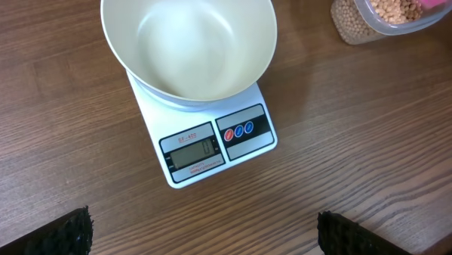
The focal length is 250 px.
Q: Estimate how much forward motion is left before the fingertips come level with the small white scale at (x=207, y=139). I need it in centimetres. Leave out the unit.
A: 19.5
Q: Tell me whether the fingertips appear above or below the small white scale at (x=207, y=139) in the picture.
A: Below.
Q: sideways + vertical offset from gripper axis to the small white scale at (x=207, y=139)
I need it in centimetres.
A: left: 0.4 and down: 6.2
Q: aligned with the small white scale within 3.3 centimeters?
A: Nope.
